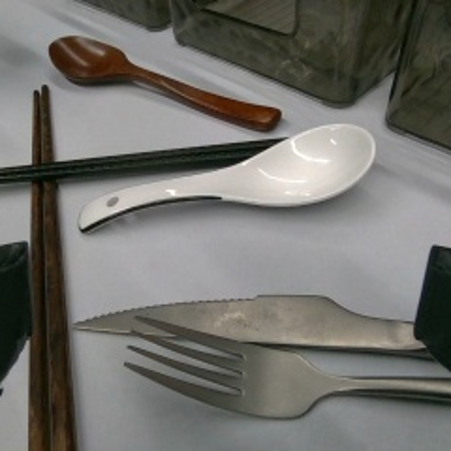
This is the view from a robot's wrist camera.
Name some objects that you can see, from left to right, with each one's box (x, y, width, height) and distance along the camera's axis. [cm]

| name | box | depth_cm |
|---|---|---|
| brown wooden chopstick | [28, 90, 23, 361] | 14.4 |
| brown wooden chopstick | [39, 86, 38, 365] | 14.1 |
| brown wooden spoon | [49, 36, 233, 96] | 27.3 |
| metal knife | [73, 295, 357, 64] | 14.7 |
| white spoon | [79, 124, 297, 107] | 18.0 |
| gray transparent plastic bin | [171, 0, 241, 107] | 20.4 |

